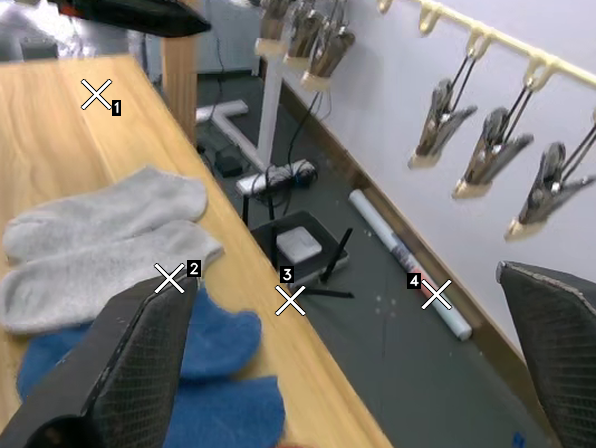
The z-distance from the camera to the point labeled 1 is 0.594 meters.
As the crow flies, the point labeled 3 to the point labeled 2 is 0.300 meters.
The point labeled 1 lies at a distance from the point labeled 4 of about 1.005 meters.
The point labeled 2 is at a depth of 0.096 meters.
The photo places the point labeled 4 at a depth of 1.240 meters.
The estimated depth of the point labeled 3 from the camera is 0.390 meters.
